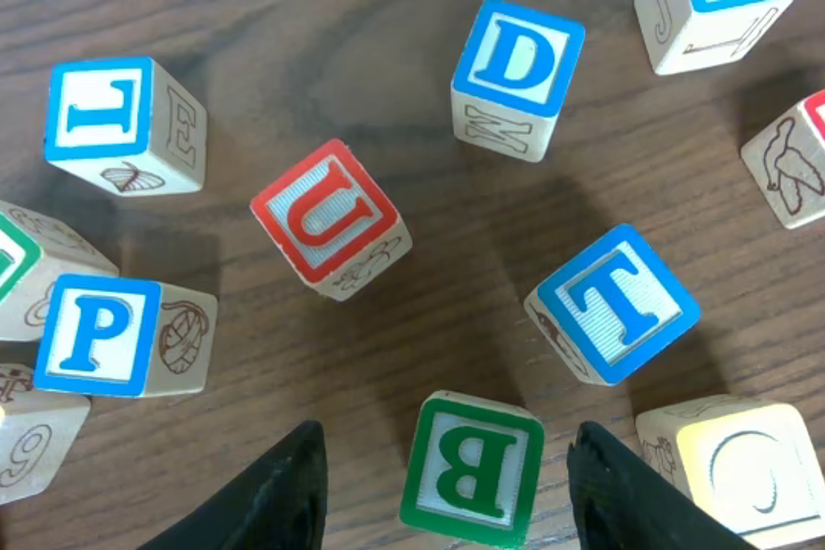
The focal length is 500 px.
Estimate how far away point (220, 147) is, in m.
0.163
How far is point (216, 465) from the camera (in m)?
0.144
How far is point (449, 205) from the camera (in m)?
0.155
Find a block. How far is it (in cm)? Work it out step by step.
Position in the image: (517, 67)
Edge pixels: (461, 63), (564, 96)
Apparent span = √((564 - 461)² + (96 - 63)²) = 108 px
True span ≈ 2.9 cm
Depth = focal length · true span / apparent span = 500 · 2.9 / 108 = 13.4 cm
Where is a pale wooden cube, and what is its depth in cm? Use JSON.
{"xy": [17, 422], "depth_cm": 12.6}
